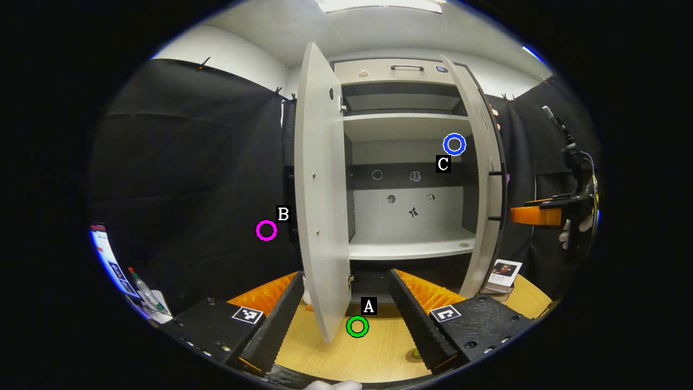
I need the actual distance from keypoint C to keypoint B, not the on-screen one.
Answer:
45.0 in
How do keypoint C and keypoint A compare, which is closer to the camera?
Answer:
keypoint A
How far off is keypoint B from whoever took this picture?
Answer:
38.1 in
